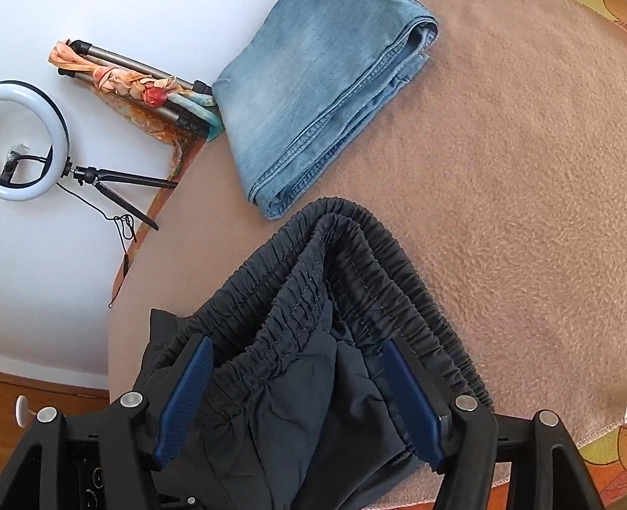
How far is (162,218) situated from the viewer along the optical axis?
0.53m

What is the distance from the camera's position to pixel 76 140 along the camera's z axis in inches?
17.18

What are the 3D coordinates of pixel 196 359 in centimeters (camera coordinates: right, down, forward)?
(-3.6, 3.2, 8.9)

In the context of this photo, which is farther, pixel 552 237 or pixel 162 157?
pixel 162 157

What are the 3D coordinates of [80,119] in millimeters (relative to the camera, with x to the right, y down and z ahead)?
(-415, -246, 408)

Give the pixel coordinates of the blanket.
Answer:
[543,158]

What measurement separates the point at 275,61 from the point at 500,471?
16.04 inches

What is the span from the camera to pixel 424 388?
0.08 metres

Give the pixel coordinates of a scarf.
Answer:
[129,83]

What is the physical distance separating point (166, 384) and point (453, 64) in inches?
10.36

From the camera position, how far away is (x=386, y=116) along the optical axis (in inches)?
8.94

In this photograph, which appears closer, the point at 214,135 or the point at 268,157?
the point at 268,157

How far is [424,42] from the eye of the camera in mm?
186

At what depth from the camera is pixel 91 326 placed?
1008 millimetres

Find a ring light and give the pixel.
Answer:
(13, 141)

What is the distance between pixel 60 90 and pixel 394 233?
0.57 meters

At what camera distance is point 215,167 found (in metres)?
0.41

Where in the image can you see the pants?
(291, 300)

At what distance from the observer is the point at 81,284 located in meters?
0.79

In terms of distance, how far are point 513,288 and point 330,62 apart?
0.765ft

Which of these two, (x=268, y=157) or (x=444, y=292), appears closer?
(x=444, y=292)
